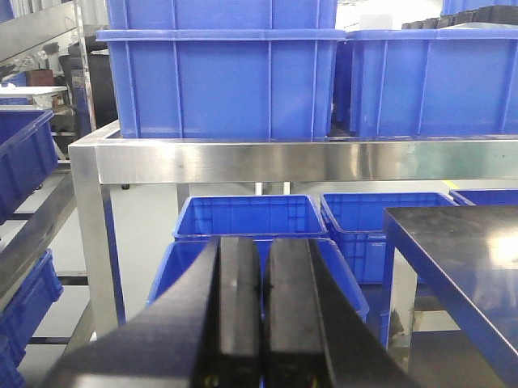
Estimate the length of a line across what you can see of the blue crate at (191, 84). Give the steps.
True size ~ 32.0 cm
Edge pixels: (115, 85), (331, 84)
Size in pixels = sqrt((331 - 115)**2 + (85 - 84)**2) = 216 px
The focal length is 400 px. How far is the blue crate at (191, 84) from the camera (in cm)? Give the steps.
Distance from the camera = focal length * true size / size in pixels = 400 * 32.0 / 216 = 59.3 cm
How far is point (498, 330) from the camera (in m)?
0.35
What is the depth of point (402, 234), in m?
0.55
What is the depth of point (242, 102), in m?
0.61
